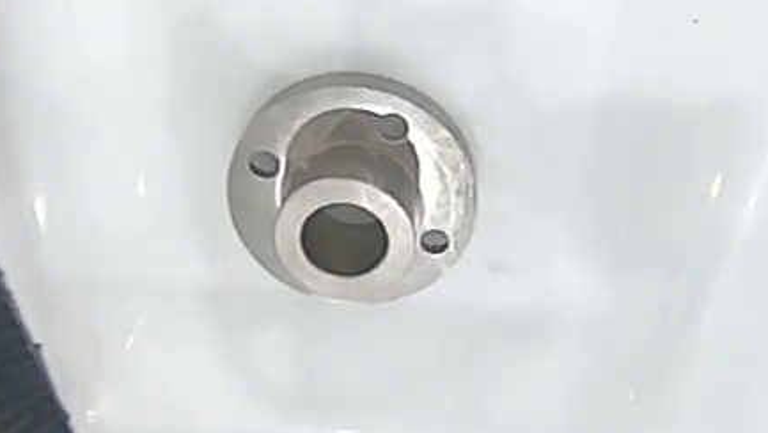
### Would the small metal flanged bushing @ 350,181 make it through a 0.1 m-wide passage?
Yep.

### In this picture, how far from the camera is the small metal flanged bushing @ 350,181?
The camera is 0.170 m from the small metal flanged bushing @ 350,181.

